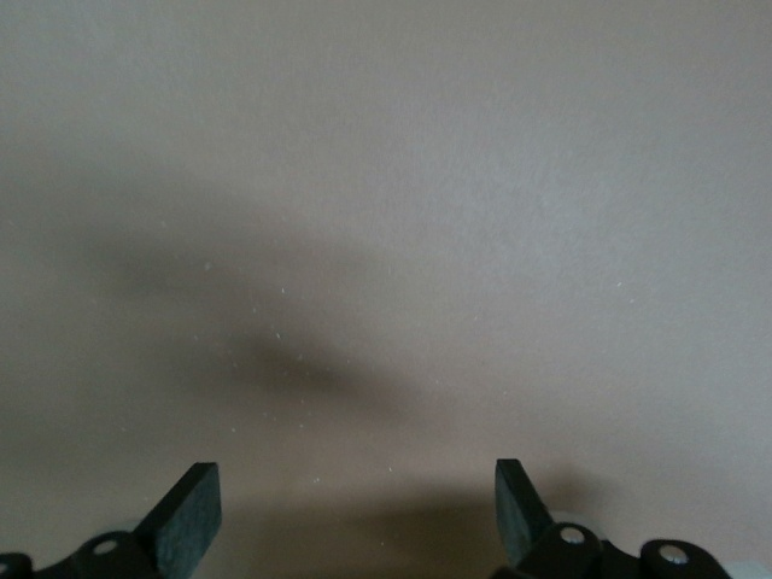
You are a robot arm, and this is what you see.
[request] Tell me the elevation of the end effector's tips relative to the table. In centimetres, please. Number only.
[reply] 7.9
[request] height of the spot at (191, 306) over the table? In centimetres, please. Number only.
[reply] 0.0
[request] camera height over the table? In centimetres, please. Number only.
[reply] 22.9
